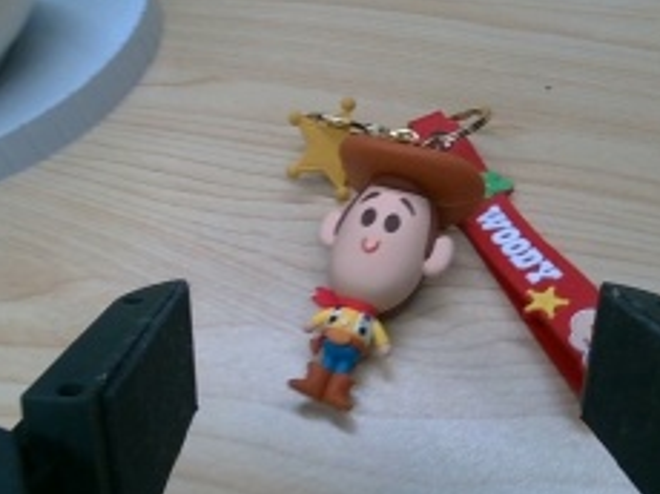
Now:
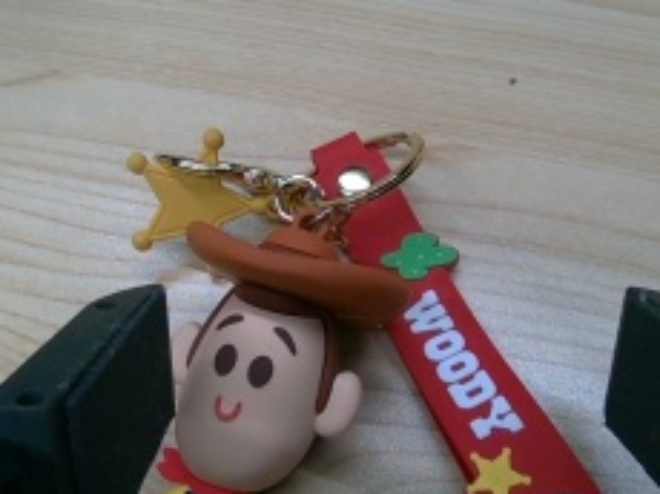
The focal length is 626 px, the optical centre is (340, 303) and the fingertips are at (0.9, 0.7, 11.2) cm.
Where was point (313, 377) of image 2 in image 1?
[424, 233]
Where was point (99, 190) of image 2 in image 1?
[252, 150]
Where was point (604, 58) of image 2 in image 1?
[612, 75]
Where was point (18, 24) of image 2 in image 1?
[185, 48]
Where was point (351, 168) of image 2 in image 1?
[437, 132]
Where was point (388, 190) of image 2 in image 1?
[466, 138]
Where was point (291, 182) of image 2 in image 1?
[400, 133]
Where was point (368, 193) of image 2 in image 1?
[454, 139]
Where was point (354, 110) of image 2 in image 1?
[435, 103]
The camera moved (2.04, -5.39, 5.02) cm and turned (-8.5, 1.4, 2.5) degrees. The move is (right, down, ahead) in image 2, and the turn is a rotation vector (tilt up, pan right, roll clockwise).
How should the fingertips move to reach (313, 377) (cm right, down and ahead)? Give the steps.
Same point in image 1: (424, 233)
Lens distortion: small
Corrected for the turn = (424, 233) rotated by (8.5, -1.4, -2.5) degrees = (405, 134)
Parallax in y = 134 - 377 = -243 px
Pixels from centre = 134 - 303 = -169 px
Depth = (focal length * move down - pixels from centre * move ahead) / parallax = (626 * (-5.39) - (-169) * 5.02) / (-243) = (-3374.14 - (-848.38)) / (-243) = -2525.76 / (-243) = 10.4 cm
Right of the camera = (x - centre x) * depth / focal length = (313 - 340) * 10.4 / 626 = -0.4 cm
Down from the camera = (y - centre y) * depth / focal length = (377 - 303) * 10.4 / 626 = 1.2 cm
Offset = (right, down, depth) - fingertips = (-0.4, 1.2, 10.4) - (0.9, 0.7, 11.2) = (-1.3, 0.5, -0.8) cm
Would the fingertips close on that exact spot? yes
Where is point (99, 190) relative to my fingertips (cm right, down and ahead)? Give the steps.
Same point in image 1: (252, 150)
Lens distortion: small
Corrected for the turn = (252, 150) rotated by (8.5, -1.4, -2.5) degrees = (223, 51)
Parallax in y = 51 - 190 = -139 px
Pixels from centre = 51 - 303 = -252 px
Depth = (focal length * move down - pixels from centre * move ahead) / parallax = (626 * (-5.39) - (-252) * 5.02) / (-139) = (-3374.14 - (-1265.04)) / (-139) = -2109.1 / (-139) = 15.2 cm
Right of the camera = (x - centre x) * depth / focal length = (99 - 340) * 15.2 / 626 = -5.9 cm
Down from the camera = (y - centre y) * depth / focal length = (190 - 303) * 15.2 / 626 = -2.7 cm
Offset = (right, down, depth) - fingertips = (-5.9, -2.7, 15.2) - (0.9, 0.7, 11.2) = (-6.8, -3.4, 4.0) cm
Would the fingertips close on that exact spot? no
